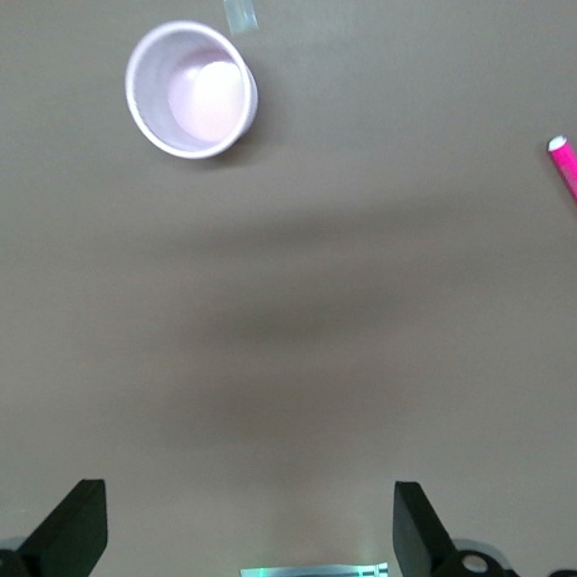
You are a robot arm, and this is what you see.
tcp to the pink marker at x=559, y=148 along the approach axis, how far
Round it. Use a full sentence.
The forward distance from the fingertips along the approach axis to the pink marker at x=559, y=148 is 29 cm.

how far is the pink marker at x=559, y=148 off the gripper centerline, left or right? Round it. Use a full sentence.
Seen from the wrist camera, the pink marker at x=559, y=148 is offset from the fingertips by 26 cm to the right.

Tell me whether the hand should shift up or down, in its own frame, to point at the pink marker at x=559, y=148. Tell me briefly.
Go up.

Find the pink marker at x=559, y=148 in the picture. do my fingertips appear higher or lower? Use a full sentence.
The fingertips are lower in the picture.

